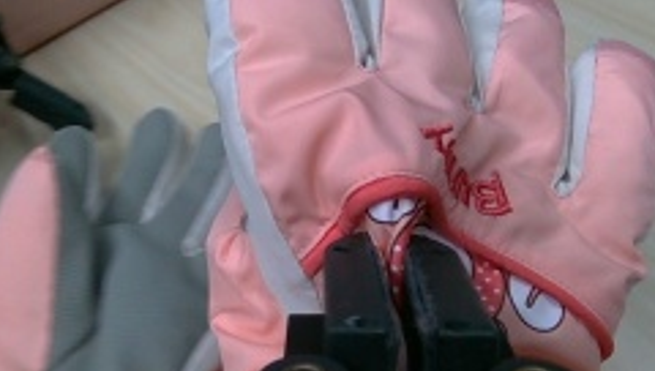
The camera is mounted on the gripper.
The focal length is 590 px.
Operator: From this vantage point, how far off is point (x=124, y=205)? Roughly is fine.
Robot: 25 centimetres
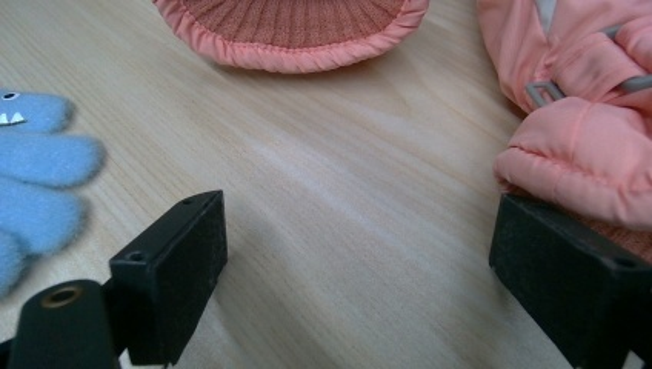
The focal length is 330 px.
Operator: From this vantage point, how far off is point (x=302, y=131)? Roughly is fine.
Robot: 13 centimetres
